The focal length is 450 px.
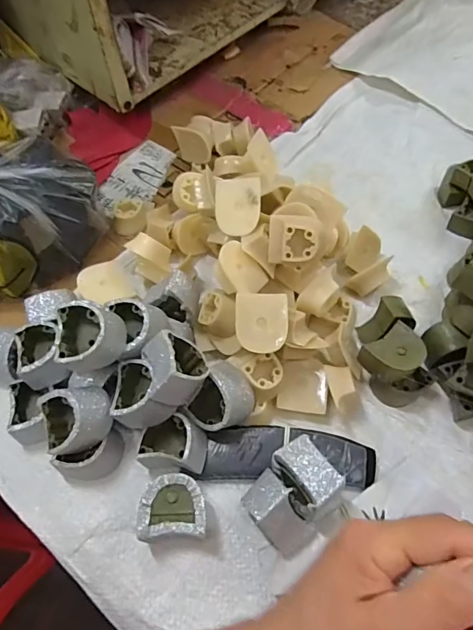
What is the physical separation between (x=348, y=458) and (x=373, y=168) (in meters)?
0.35

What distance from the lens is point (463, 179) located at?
473 millimetres

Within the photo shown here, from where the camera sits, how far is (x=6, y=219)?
1.320 ft

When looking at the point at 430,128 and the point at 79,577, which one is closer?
the point at 79,577

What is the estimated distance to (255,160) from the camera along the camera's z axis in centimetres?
46.1

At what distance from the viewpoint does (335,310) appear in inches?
17.02

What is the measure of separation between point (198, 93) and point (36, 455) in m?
0.49

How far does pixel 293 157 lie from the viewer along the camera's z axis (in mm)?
552

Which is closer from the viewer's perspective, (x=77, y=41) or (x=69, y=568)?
(x=69, y=568)

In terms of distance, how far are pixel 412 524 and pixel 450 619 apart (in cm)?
4.0

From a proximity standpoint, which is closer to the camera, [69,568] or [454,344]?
[69,568]

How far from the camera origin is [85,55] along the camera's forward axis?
0.52 meters

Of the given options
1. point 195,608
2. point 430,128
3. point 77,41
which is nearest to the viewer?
point 195,608

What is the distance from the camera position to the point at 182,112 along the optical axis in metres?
0.59

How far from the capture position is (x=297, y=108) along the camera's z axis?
0.59 meters

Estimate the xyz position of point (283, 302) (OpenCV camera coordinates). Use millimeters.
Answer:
(39, -10, 369)

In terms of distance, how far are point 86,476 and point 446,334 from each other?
1.067 feet

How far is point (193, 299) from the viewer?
0.44 meters

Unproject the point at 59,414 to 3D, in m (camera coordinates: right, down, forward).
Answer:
(-0.137, 0.078, 0.349)

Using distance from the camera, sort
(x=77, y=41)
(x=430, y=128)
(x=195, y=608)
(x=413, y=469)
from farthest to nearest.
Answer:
(x=430, y=128), (x=77, y=41), (x=413, y=469), (x=195, y=608)

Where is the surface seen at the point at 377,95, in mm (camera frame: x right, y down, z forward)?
(188, -294, 600)

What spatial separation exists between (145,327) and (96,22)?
13.04 inches

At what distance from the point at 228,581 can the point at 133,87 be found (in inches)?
20.74
